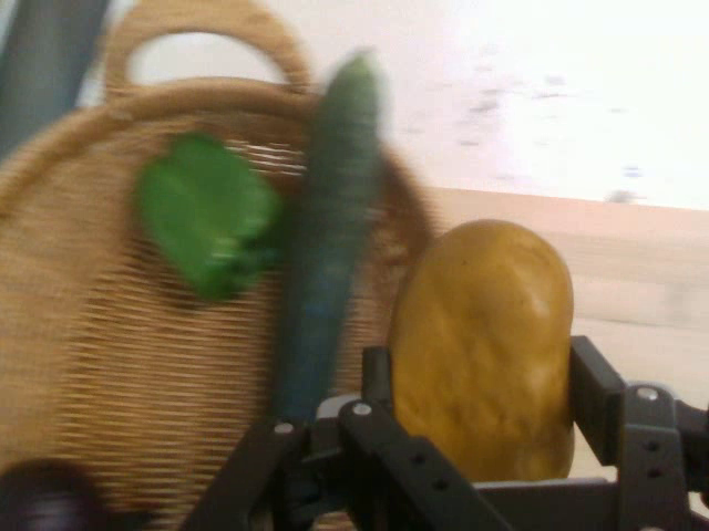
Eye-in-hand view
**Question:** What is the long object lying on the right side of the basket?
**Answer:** It is a dark green cucumber.

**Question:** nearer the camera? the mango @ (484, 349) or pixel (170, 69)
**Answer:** The mango @ (484, 349)

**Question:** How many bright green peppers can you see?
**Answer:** One

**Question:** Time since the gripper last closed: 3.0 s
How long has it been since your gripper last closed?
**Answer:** 3.0 s

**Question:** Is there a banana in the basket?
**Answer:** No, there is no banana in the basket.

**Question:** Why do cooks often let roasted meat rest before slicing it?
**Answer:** Resting helps the meat hold on to its juices when it is cut.

